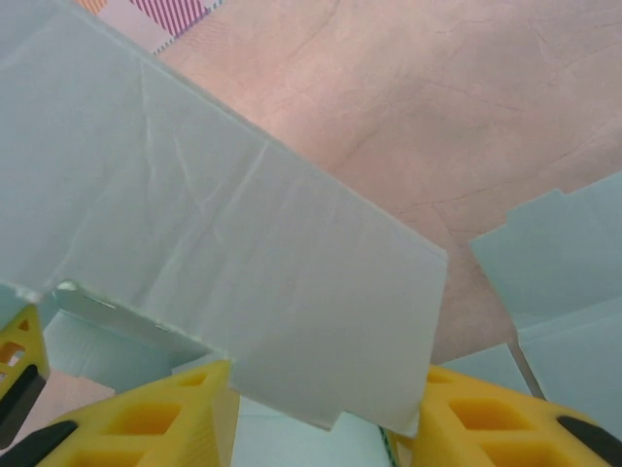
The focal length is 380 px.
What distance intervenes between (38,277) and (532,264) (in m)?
0.148

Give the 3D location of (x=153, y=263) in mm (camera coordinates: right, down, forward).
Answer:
(-25, 5, 62)

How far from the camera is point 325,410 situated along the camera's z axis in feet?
0.223

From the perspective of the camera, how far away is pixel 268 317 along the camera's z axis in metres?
0.067

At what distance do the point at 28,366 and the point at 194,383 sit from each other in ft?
0.467

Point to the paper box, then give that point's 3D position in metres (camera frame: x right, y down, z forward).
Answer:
(244, 244), at (-0.011, 0.002, 0.068)

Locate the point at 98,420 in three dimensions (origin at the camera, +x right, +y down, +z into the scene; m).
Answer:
(-0.035, 0.031, 0.064)

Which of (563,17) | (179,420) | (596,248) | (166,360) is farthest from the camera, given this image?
(166,360)

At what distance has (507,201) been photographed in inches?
6.50

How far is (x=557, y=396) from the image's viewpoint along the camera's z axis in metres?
0.131

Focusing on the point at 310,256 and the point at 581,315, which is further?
the point at 581,315

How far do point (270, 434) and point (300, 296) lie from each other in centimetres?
16.4

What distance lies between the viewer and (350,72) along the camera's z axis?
0.262 m

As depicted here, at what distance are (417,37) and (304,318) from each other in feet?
0.727

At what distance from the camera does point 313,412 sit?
2.66 inches

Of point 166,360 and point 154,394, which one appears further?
point 166,360

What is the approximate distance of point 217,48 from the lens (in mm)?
425

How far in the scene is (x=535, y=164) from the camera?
0.532 feet
